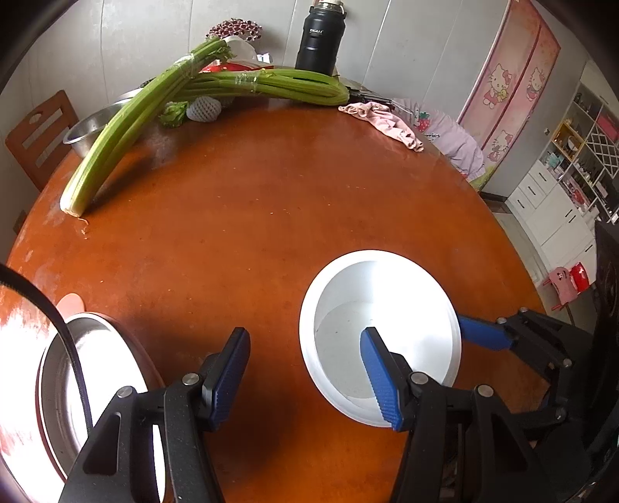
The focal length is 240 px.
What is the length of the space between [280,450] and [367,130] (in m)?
0.509

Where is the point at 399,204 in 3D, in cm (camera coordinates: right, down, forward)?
(11.9, -8.6, 28.4)

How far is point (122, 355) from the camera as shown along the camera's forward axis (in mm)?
104

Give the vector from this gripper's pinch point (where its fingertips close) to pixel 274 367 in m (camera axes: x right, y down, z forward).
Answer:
(-0.022, 0.033, 0.026)

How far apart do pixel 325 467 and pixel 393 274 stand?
145 millimetres

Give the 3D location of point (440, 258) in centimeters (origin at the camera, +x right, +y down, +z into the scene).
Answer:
(15.4, -1.5, 24.5)

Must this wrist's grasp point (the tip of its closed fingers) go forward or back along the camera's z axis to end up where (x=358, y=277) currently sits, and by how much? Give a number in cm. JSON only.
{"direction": "forward", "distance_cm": 2.9}

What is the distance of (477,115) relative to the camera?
3.419 ft

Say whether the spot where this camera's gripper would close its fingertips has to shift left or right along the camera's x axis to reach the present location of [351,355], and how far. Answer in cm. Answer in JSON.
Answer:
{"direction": "right", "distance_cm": 3.1}

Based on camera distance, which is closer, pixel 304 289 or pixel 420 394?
pixel 420 394

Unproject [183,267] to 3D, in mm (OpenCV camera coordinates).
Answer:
(-106, -3, 185)

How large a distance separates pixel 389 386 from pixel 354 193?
0.244m

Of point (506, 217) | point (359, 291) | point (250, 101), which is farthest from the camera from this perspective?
point (506, 217)

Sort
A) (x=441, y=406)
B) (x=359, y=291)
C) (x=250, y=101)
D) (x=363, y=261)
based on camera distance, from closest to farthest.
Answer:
(x=441, y=406)
(x=363, y=261)
(x=359, y=291)
(x=250, y=101)

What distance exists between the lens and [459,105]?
0.979 metres

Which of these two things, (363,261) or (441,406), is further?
(363,261)

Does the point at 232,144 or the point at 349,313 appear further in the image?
the point at 232,144

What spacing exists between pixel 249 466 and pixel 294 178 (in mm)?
288

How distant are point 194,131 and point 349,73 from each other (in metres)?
0.909

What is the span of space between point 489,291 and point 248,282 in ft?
0.930

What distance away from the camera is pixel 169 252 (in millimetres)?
190

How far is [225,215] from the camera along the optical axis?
8.74 inches

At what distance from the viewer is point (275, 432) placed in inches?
5.18

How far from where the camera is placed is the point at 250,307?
0.177 m

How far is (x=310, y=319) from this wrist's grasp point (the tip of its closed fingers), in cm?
0.8

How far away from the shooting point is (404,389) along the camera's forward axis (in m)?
0.071

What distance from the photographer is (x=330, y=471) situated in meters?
0.120
